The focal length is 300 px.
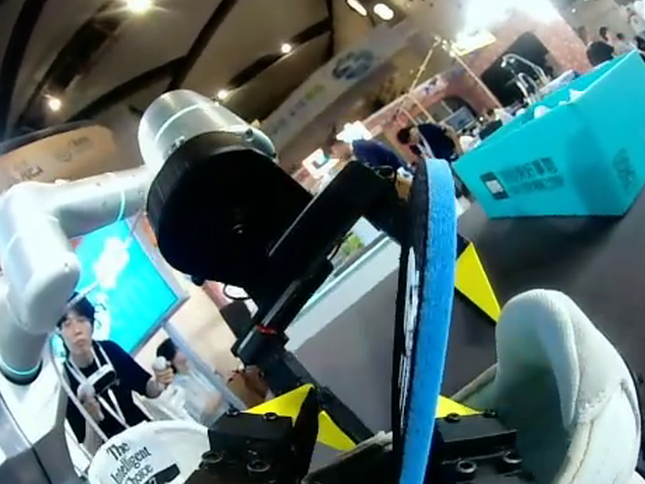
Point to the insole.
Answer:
(418, 313)

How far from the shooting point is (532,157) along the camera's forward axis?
31.2 centimetres

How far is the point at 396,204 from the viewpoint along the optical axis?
155 mm

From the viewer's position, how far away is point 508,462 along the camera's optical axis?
49 mm

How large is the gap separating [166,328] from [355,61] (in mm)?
6623

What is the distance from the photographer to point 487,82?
492.3 cm

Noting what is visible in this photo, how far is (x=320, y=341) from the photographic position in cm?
71.6

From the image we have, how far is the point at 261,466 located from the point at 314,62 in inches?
288.37

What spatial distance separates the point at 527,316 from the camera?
73mm

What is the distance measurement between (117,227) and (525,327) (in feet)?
5.394

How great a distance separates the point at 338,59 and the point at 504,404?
726.9cm

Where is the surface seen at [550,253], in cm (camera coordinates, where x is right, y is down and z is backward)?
(27.2, 0.5, -27.9)

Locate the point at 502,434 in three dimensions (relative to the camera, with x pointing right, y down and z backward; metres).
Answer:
(0.049, 0.052, -0.057)

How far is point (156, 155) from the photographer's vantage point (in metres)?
0.222

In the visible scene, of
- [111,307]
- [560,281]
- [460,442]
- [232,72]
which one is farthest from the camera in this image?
[232,72]

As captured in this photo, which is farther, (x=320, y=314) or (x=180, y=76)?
(x=180, y=76)

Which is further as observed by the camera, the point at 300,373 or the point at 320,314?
the point at 320,314

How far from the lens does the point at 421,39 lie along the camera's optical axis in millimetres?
5170
